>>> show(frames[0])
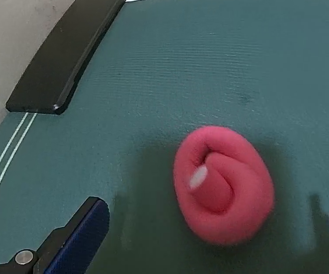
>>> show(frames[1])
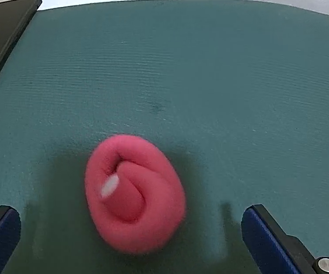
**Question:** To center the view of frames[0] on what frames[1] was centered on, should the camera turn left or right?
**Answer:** right

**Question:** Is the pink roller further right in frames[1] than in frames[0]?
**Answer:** no

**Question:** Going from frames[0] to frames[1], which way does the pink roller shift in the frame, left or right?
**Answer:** left

